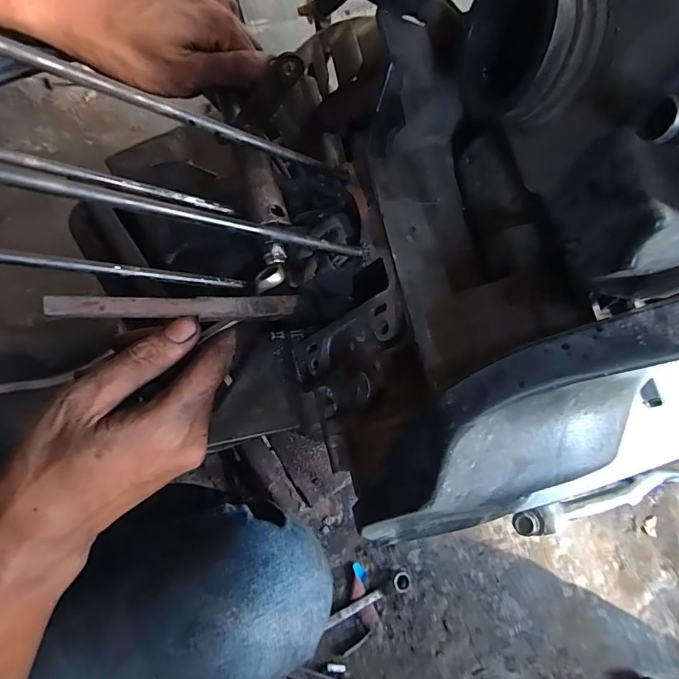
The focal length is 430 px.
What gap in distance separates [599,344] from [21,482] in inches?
10.21

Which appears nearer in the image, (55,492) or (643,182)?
(643,182)

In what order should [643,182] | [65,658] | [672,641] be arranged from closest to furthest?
[643,182], [65,658], [672,641]

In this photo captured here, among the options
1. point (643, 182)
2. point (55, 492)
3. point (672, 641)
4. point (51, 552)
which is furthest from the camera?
point (672, 641)

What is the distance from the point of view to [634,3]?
13.8 cm

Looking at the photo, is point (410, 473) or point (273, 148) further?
point (273, 148)

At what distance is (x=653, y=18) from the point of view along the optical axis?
0.435 ft

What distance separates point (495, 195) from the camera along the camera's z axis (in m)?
0.228

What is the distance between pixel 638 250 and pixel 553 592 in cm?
64.2

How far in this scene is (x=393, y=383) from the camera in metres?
0.212

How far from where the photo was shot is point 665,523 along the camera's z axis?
0.625 m

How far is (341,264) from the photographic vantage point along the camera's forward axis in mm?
233

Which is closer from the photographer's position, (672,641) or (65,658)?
(65,658)

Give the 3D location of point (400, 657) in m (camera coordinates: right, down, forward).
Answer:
(0.086, 0.440, 0.582)

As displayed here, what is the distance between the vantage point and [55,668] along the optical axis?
0.276m

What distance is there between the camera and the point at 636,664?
0.565 m

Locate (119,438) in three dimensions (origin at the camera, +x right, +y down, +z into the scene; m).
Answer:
(-0.104, 0.047, 0.210)

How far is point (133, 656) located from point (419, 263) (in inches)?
10.86

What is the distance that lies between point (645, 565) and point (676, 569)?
0.045 meters

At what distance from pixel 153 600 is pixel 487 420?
22.8 centimetres

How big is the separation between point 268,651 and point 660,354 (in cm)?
25.5

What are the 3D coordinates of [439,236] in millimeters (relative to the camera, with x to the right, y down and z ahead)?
(56, -58, 235)

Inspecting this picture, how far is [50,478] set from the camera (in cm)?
20.9
